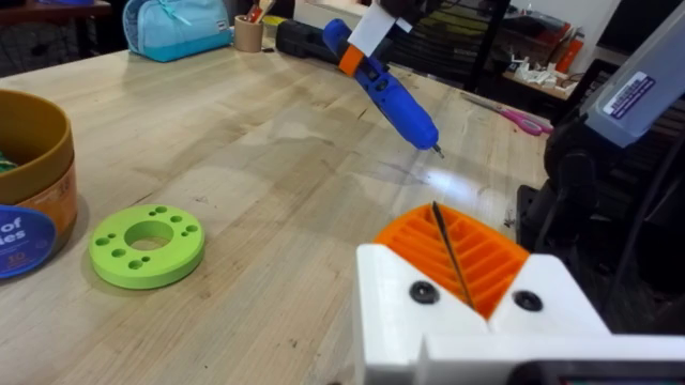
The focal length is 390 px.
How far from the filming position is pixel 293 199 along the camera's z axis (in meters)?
0.444

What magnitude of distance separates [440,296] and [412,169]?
17.91 inches

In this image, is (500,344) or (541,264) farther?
(541,264)

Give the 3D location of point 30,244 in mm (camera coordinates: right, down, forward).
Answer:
(-223, 35, 281)

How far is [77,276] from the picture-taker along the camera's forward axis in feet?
1.010

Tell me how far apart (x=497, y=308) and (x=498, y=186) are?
497 mm

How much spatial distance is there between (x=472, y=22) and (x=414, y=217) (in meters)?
1.726

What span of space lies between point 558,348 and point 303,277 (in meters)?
0.283

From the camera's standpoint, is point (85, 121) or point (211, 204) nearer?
point (211, 204)

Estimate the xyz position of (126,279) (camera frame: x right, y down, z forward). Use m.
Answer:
(-0.162, 0.063, 0.297)

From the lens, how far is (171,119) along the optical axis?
0.528 meters

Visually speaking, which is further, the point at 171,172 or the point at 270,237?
the point at 171,172

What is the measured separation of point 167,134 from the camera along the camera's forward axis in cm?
49.6

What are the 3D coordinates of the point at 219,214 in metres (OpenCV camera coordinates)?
(-0.122, 0.018, 0.398)

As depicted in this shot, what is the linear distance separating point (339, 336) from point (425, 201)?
9.38 inches

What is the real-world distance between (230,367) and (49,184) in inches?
7.22

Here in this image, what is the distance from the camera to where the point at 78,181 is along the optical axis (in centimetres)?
39.4

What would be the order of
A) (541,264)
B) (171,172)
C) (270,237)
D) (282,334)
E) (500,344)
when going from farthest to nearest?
(171,172), (270,237), (282,334), (541,264), (500,344)

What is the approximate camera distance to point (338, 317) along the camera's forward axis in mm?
329

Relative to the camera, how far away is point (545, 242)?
442 millimetres

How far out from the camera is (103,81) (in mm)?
573

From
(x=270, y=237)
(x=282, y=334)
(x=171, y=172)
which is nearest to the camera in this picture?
(x=282, y=334)

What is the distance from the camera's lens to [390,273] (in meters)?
0.121
